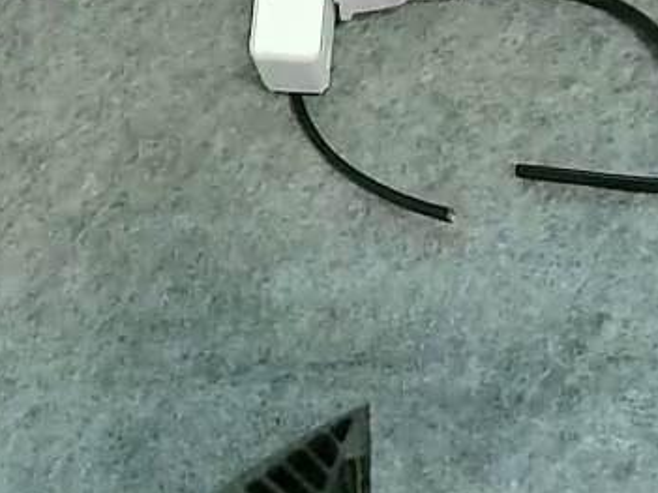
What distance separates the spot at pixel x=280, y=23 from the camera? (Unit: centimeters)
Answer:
25.2
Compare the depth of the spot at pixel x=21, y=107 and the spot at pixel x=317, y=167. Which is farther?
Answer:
spot at pixel x=21, y=107
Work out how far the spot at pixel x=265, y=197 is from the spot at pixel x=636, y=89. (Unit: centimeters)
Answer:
11.5
